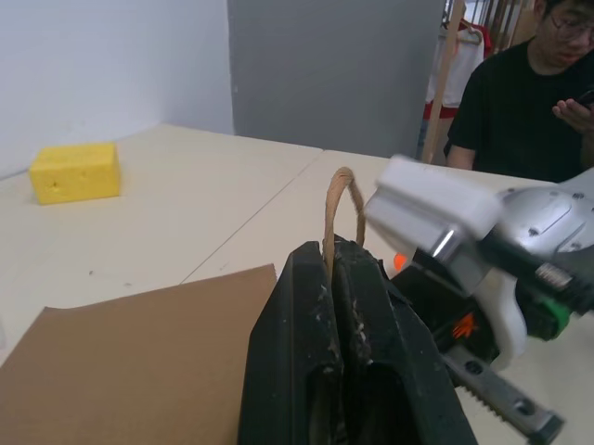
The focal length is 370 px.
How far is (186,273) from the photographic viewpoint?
1.149 ft

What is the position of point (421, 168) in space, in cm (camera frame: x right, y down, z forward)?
(4.0, -1.9, 11.8)

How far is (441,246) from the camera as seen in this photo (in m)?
0.106

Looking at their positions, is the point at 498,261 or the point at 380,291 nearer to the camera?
the point at 380,291

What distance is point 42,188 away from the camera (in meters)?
0.450

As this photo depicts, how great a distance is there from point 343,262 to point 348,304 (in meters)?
0.014

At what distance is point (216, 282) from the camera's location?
338 millimetres

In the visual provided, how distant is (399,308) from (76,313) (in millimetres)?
313

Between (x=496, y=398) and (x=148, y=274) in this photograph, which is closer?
(x=496, y=398)

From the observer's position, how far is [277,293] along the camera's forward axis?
7.3 cm

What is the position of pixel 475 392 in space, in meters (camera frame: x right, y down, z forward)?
(0.063, 0.059, 0.128)

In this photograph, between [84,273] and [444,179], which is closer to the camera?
[444,179]

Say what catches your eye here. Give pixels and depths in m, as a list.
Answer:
- person (530, 94): 0.894 m

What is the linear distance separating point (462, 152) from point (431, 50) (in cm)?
28.7

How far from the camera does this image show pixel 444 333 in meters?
0.139

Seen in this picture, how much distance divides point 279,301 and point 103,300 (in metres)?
0.299

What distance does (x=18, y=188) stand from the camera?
19.70 inches

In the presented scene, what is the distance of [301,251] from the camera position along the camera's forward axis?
8.4 centimetres
